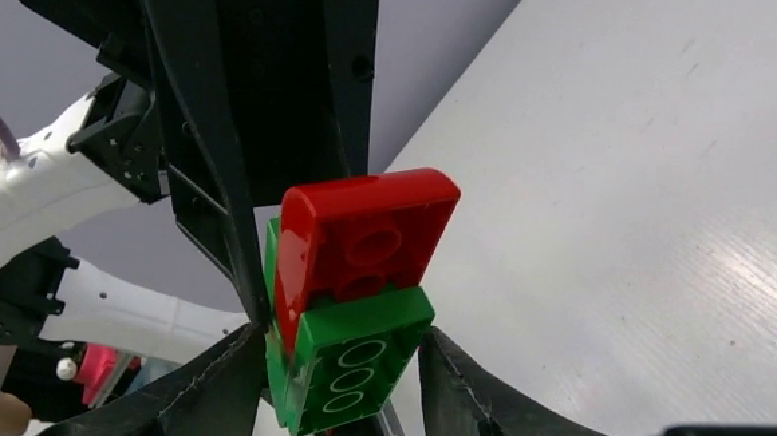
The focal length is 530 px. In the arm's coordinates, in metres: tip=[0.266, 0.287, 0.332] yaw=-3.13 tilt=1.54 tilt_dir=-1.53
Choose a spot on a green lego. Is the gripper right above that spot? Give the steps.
Green lego: at (355, 359)
Where the gripper would land: (339, 333)
Gap right in the image ≈ 0.011 m
Gap up in the image ≈ -0.014 m
Image right, in the arm's axes = (cos(yaw), sin(yaw)) = (cos(-3.13), sin(-3.13)) = (-1.000, -0.012)
Image up, in the arm's axes = (-sin(yaw), cos(yaw)) = (0.012, -1.000)
Move = gap right · image right + gap up · image up = 0.011 · (-1.000, -0.012) + (-0.014) · (0.012, -1.000) = (-0.011, 0.014) m
Target = tip + move = (0.266, 0.287) + (-0.011, 0.014) = (0.255, 0.301) m
Distance to move = √((-0.011)² + 0.014²) = 0.018 m
Lined up (within 0.02 m)? 0.018 < 0.02, so yes
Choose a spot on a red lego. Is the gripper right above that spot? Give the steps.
Red lego: at (369, 238)
Where the gripper would land: (339, 333)
Gap right in the image ≈ 0.039 m
Gap up in the image ≈ -0.005 m (as if seen from straight overhead; perspective puts the point's pixel above the landing spot)
Image right, in the arm's axes = (cos(yaw), sin(yaw)) = (cos(-3.13), sin(-3.13)) = (-1.000, -0.012)
Image up, in the arm's axes = (-sin(yaw), cos(yaw)) = (0.012, -1.000)
Move = gap right · image right + gap up · image up = 0.039 · (-1.000, -0.012) + (-0.005) · (0.012, -1.000) = (-0.039, 0.005) m
Target = tip + move = (0.266, 0.287) + (-0.039, 0.005) = (0.227, 0.292) m
Distance to move = √((-0.039)² + 0.005²) = 0.039 m
Lined up (within 0.02 m)? 0.039 ≥ 0.02, so no
